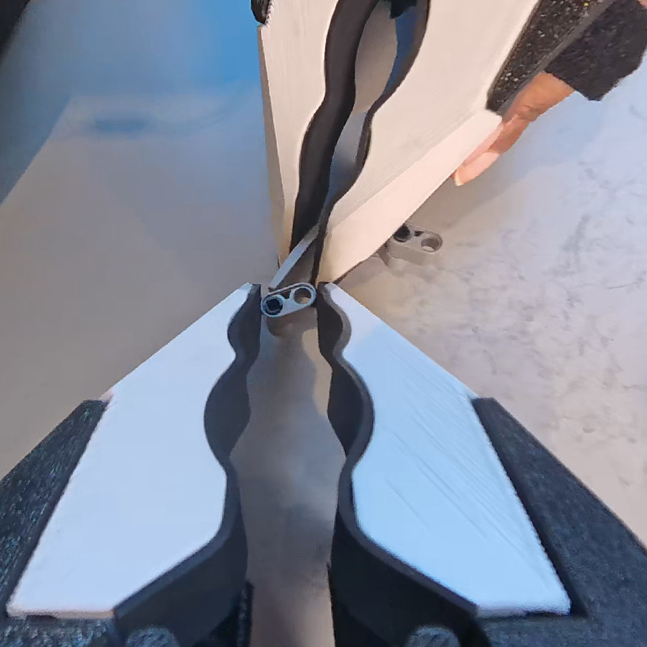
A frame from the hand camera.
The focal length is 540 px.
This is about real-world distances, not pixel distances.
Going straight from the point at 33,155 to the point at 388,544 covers 18.1 centimeters.
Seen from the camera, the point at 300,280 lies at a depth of 15.7 centimeters.
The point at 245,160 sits 18.6 centimeters from the camera.
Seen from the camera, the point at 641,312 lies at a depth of 17.4 centimeters.
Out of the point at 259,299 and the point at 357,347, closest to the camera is the point at 357,347.
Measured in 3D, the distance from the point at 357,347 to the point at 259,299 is 3.7 centimeters.
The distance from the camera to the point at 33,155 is 18.5 centimeters.
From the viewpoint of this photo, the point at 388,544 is 7.0 centimeters away.
